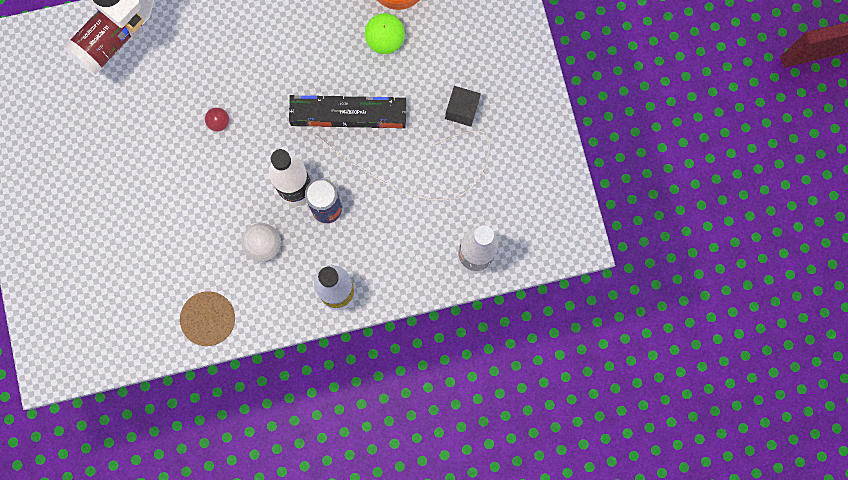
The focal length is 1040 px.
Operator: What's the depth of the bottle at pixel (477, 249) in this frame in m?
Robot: 1.64 m
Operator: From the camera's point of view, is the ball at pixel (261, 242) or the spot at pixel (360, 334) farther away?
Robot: the spot at pixel (360, 334)
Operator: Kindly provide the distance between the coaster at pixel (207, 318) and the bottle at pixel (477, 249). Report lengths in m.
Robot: 0.50 m
